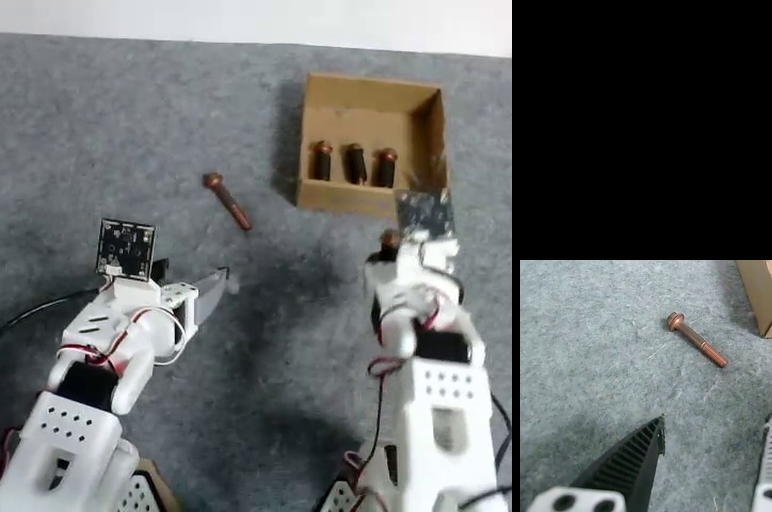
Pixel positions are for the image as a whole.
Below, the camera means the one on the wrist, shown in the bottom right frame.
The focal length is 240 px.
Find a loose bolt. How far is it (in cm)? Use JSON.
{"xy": [697, 340], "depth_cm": 24.0}
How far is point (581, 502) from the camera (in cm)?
7.1
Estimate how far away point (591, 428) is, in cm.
19.2
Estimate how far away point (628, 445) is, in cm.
10.7
